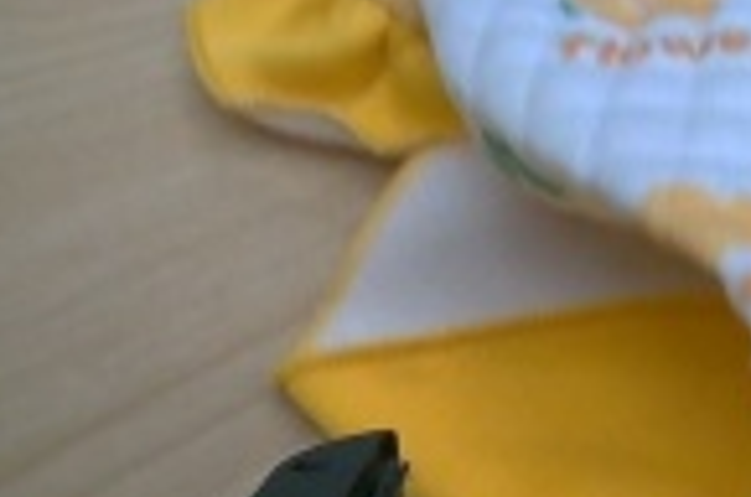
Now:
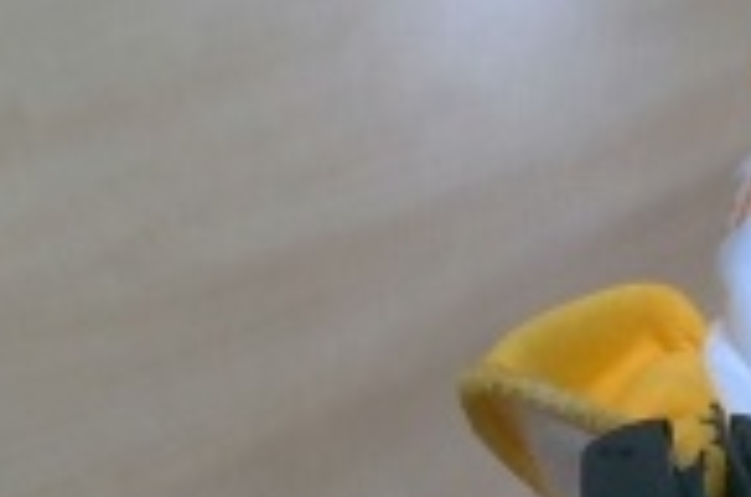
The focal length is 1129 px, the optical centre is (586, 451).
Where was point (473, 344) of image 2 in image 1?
hidden
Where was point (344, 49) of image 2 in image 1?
out of view
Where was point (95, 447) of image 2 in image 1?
[134, 77]
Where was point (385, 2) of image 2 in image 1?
out of view
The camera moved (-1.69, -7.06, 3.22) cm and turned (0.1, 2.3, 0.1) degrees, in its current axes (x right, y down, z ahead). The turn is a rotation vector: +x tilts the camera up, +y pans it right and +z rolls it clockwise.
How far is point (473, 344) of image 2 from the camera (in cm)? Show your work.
Same point in image 1: hidden, so can't triangulate
Depth: about 19.3 cm
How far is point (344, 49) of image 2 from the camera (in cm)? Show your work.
Same point in image 1: out of view, so can't triangulate
Depth: about 23.0 cm
